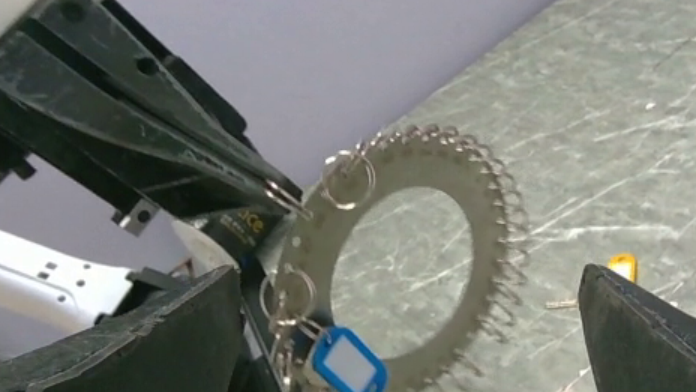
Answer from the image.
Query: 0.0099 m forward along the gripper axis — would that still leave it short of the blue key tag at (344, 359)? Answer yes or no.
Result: yes
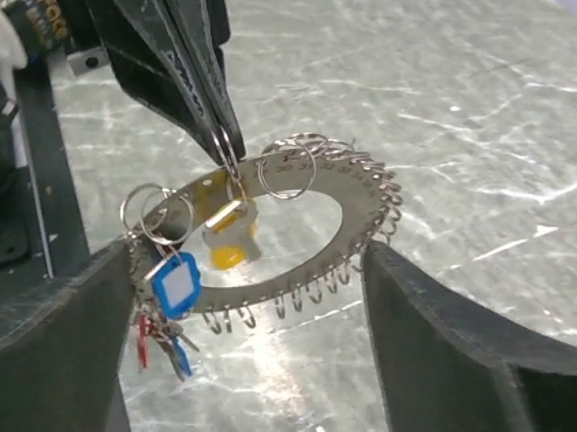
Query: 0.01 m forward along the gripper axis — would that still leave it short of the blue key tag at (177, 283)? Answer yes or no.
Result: yes
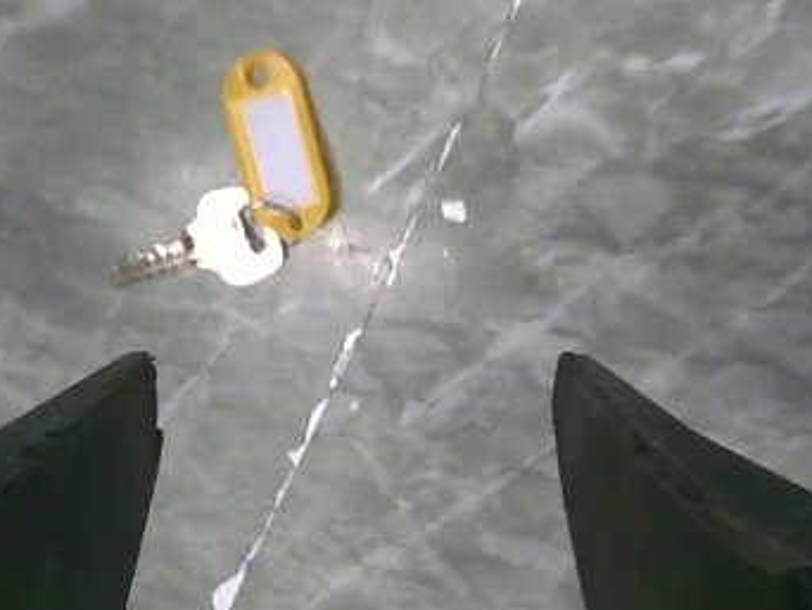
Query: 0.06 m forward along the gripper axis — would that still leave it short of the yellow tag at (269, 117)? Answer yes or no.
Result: yes
